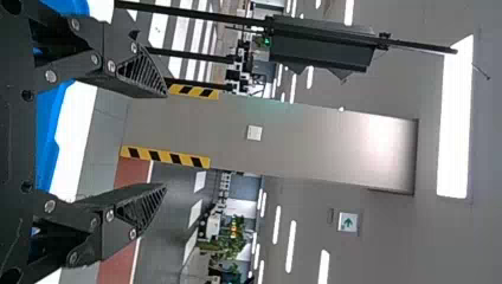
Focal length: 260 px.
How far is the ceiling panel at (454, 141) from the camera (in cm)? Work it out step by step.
Actual span ≈ 123.3 cm
Edge pixels: (452, 196), (458, 41)
Span in the image = √((458 − 452)² + (196 − 41)²) = 155 px
Distance from the camera = focal length × actual span ÷ span in the image = 260 × 123.3 ÷ 155 = 206.8 cm
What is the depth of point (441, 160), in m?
2.05
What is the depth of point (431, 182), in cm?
212.7
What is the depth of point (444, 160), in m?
2.02
